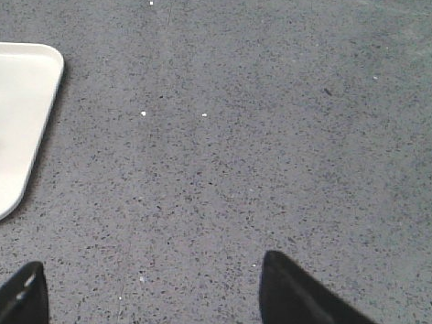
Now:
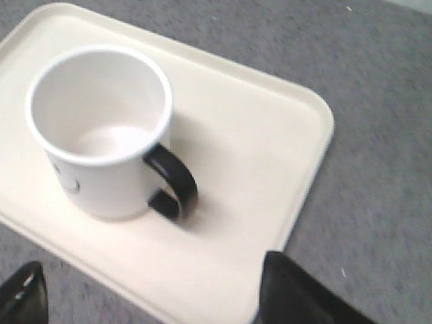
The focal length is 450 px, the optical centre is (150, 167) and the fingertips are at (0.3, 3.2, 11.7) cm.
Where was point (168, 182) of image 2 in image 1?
out of view
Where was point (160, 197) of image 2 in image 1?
out of view
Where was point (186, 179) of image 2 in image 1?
out of view
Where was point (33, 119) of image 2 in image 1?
out of view
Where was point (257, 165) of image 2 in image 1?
[12, 105]
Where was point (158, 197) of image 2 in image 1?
out of view
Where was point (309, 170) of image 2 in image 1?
[50, 96]
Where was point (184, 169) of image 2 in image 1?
out of view
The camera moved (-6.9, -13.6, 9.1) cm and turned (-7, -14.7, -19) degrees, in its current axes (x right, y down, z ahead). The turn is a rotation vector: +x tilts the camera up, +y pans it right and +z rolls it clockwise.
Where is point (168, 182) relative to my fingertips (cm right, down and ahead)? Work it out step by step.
Match in image 1: out of view, so can't triangulate
Depth ≈ 28.4 cm
Right of the camera = (x - centre x) × depth / focal length = (168 - 150) × 28.4 / 450 = 1.1 cm
Down from the camera = (y - centre y) × depth / focal length = (182 - 167) × 28.4 / 450 = 0.9 cm
Offset = (right, down, depth) - fingertips = (1.1, 0.9, 28.4) - (0.3, 3.2, 11.7) = (0.8, -2.3, 16.7) cm
Between the fingers? no
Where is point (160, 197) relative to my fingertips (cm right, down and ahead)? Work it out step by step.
Match in image 1: out of view, so can't triangulate
Depth ≈ 32.5 cm
Right of the camera = (x - centre x) × depth / focal length = (160 - 150) × 32.5 / 450 = 0.7 cm
Down from the camera = (y - centre y) × depth / focal length = (197 - 167) × 32.5 / 450 = 2.2 cm
Offset = (right, down, depth) - fingertips = (0.7, 2.2, 32.5) - (0.3, 3.2, 11.7) = (0.4, -1.0, 20.8) cm
Between the fingers? no
